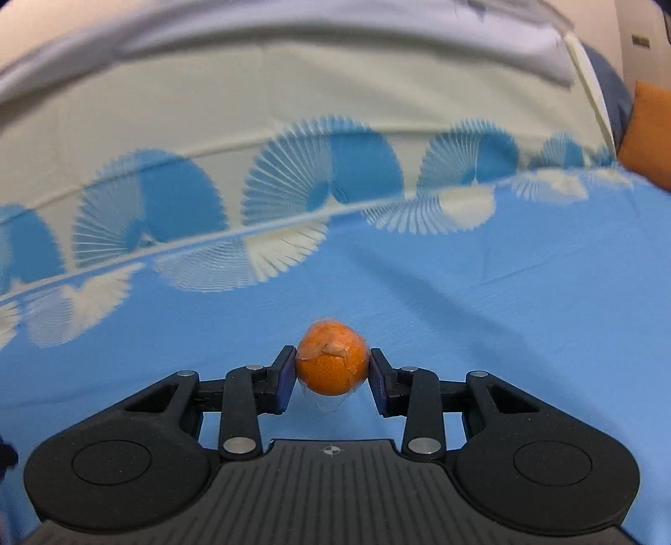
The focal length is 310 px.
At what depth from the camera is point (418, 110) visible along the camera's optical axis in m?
0.47

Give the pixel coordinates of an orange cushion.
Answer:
(650,134)

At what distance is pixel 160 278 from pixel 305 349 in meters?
0.35

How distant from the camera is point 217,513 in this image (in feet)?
0.12

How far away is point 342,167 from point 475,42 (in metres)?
0.38

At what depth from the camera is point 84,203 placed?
365 millimetres

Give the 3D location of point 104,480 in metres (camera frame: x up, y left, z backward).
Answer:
(-0.036, 0.042, -0.037)

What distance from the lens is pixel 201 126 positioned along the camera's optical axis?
39.1cm

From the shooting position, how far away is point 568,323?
0.24m

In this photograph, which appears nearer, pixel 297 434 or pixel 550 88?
pixel 297 434

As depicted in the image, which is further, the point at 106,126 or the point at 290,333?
the point at 106,126

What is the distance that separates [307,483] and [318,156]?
470 millimetres

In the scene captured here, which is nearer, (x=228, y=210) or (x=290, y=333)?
(x=290, y=333)

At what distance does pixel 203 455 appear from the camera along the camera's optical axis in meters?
0.05

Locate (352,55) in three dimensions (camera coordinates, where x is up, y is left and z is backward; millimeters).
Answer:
(362, -29, -407)

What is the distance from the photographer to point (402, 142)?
0.48m

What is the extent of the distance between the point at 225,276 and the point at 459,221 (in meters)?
0.34

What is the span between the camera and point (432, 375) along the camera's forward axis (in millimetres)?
92
